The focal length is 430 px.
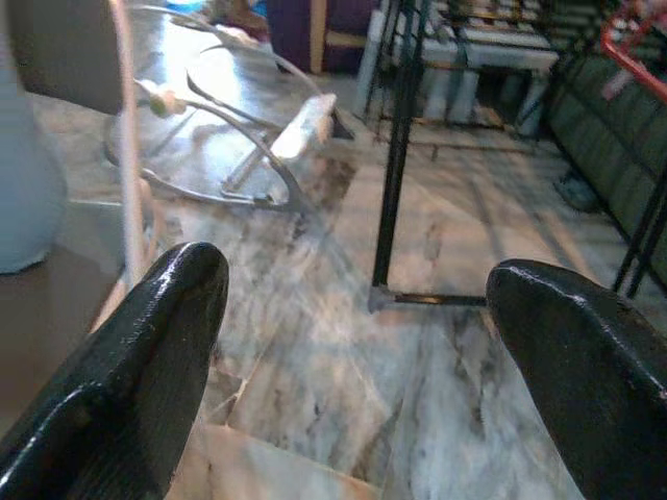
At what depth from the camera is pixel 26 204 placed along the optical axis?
43.1 cm

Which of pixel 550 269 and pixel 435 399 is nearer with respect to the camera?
pixel 550 269

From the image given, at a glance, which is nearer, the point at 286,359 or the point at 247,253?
the point at 286,359

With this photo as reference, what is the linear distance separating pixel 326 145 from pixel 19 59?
3.253ft

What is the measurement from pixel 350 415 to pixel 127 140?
0.609 m

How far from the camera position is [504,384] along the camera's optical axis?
0.873 m

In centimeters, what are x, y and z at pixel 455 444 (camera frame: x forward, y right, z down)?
(78.6, 21.9, 36.0)

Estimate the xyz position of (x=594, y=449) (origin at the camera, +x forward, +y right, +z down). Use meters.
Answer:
(0.068, 0.041, 0.032)

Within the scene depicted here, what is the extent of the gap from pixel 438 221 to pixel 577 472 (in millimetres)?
1128

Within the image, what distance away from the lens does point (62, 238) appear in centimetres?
51.9

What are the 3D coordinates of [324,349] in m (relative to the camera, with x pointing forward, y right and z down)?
(0.883, -0.027, 0.207)

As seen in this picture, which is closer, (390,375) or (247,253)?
(390,375)

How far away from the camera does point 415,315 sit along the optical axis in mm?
962

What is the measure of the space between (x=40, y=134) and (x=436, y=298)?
759 mm

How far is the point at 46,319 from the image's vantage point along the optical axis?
0.443m

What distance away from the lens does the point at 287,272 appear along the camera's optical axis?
1.005 m

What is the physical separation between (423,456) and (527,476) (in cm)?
18.9

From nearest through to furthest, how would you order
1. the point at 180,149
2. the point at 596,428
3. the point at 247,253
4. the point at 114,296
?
the point at 596,428
the point at 114,296
the point at 247,253
the point at 180,149

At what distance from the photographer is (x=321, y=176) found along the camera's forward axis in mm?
1247

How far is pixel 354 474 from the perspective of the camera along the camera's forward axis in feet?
2.414

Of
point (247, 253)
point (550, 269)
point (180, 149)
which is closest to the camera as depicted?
point (550, 269)

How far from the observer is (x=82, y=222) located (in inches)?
21.30

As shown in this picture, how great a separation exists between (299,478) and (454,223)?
0.750 meters
